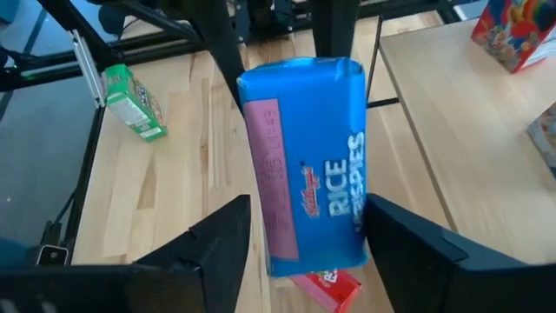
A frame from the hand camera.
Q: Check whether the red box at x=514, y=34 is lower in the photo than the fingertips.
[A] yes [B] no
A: B
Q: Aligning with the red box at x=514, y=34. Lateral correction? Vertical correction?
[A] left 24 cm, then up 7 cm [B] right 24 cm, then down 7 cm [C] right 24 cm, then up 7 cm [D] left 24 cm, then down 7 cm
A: C
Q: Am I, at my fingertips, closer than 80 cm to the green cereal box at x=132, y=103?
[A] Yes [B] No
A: A
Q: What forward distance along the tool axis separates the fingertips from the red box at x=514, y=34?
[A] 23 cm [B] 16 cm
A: A
